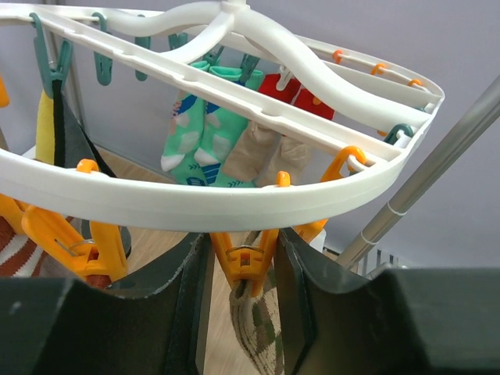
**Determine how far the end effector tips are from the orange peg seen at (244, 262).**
2.4 centimetres

